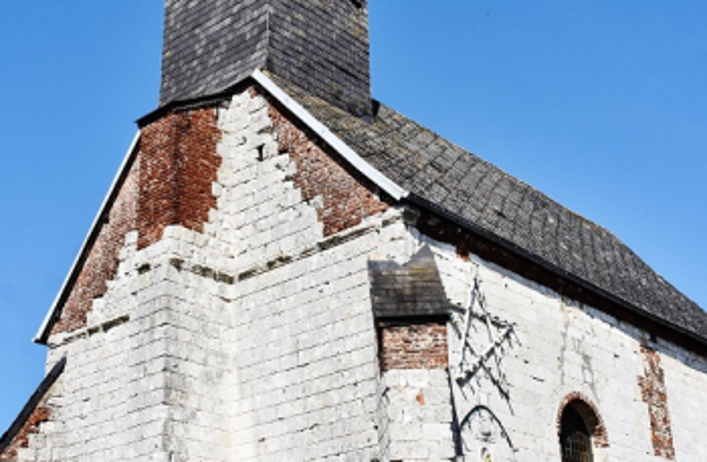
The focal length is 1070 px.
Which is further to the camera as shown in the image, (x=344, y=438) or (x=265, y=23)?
(x=265, y=23)

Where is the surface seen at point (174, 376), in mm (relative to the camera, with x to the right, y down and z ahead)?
(-2130, 1724, 12890)

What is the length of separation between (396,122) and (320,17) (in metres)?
2.31

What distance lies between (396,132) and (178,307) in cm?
565

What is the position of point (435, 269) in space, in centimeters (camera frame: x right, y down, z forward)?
(93, 43, 1230)

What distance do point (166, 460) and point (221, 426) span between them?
1095 mm

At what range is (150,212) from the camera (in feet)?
45.8

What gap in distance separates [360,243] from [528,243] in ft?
12.4

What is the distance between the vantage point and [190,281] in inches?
533

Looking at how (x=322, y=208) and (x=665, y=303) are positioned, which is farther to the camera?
(x=665, y=303)

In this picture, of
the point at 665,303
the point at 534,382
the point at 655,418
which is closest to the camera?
the point at 534,382

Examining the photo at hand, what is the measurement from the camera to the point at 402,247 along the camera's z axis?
12.6 m

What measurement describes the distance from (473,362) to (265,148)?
4.07m

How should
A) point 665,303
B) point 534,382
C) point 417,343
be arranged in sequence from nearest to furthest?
1. point 417,343
2. point 534,382
3. point 665,303

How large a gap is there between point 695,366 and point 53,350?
10.5m

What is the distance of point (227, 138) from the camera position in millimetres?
14986

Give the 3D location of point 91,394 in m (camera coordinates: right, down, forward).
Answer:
(-3.50, 2.18, 14.49)

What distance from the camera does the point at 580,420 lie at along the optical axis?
1501 centimetres

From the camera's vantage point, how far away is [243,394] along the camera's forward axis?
44.1 feet

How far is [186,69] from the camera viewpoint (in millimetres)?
17229

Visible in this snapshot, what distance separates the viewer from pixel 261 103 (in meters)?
14.8

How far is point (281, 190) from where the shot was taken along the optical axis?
46.1 feet

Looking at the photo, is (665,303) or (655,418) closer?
(655,418)
